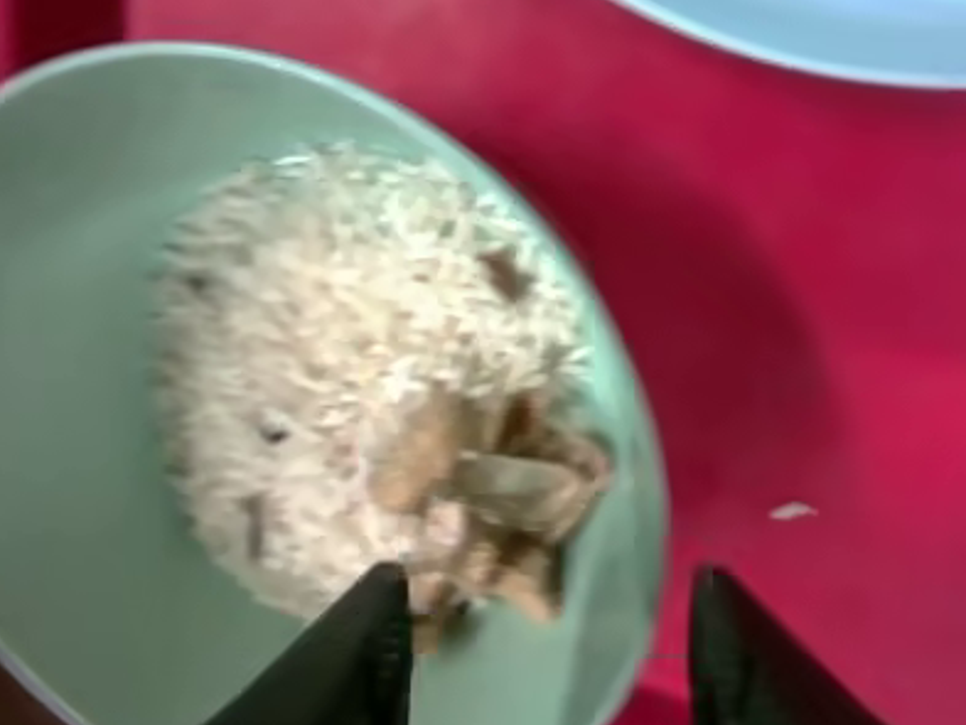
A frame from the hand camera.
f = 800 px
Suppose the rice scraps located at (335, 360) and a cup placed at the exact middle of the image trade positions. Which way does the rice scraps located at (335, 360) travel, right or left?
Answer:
Right.
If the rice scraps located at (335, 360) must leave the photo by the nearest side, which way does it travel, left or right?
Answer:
Left.
